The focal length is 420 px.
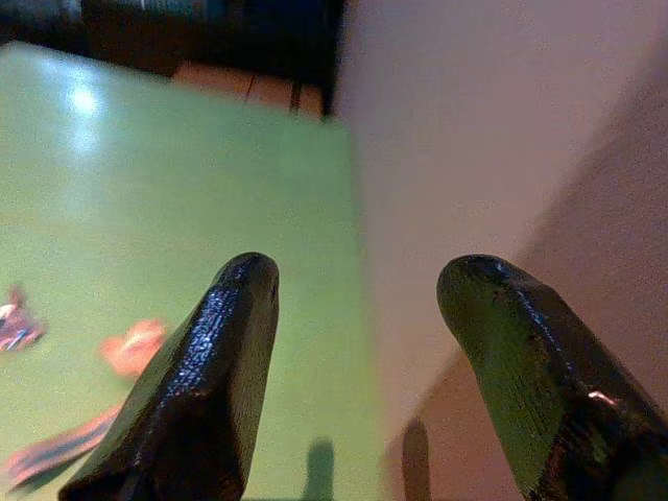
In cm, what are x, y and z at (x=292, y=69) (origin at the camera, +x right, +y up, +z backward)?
(-9.6, 40.2, -93.2)

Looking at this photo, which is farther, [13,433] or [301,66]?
[301,66]

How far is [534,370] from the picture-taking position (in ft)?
0.22

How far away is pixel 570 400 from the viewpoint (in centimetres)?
6.0

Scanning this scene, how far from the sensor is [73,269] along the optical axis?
317 mm

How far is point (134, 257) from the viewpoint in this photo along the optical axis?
0.34m

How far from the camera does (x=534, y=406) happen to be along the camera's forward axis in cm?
6.7

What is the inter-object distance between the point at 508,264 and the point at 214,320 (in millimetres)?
61

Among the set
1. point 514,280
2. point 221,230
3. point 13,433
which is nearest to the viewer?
point 514,280

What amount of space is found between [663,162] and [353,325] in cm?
25.1

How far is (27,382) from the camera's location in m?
0.25

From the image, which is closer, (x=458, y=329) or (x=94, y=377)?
(x=458, y=329)

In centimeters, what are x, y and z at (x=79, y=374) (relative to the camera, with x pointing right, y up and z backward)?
(-15.9, -7.7, -25.9)

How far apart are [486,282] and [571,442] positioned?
0.03m

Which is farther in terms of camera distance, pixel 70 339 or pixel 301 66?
pixel 301 66

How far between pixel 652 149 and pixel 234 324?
134 millimetres

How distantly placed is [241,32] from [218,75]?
0.10 meters

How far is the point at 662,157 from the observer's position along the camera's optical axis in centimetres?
12.3

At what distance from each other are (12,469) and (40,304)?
0.375ft

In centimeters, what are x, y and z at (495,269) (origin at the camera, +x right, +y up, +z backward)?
(3.3, -0.4, -8.7)

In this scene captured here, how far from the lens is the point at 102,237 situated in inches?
13.74

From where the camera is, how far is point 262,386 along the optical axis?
8.2 centimetres

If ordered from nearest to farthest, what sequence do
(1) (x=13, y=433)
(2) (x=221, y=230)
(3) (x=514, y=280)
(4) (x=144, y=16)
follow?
(3) (x=514, y=280), (1) (x=13, y=433), (2) (x=221, y=230), (4) (x=144, y=16)
